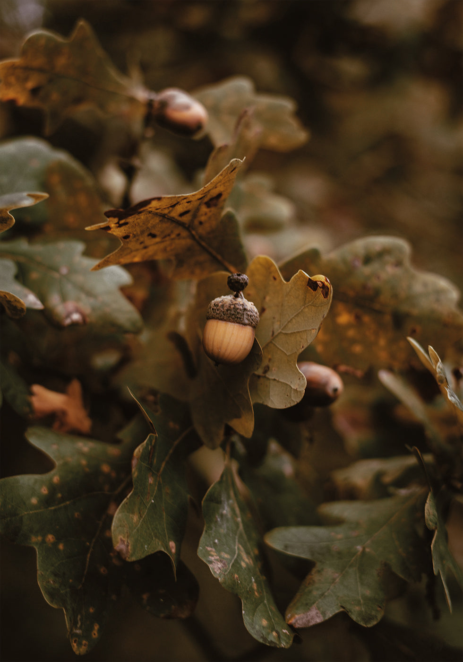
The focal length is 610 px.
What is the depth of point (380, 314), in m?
0.244
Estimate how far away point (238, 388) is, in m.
0.197
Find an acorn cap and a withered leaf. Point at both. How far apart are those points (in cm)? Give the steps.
Acorn cap: at (233, 310), depth: about 19.0 cm
Withered leaf: at (180, 230), depth: about 20.6 cm
Difference in the image plane: about 3.3 cm
Depth difference = 20.6 - 19.0 = 1.6 cm
Total distance = sqrt(difference in the image plane^2 + depth difference^2) = sqrt(3.3^2 + 1.6^2) = 3.7 cm
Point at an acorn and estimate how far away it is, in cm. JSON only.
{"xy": [230, 324], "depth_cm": 18.8}
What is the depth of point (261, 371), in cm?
19.6
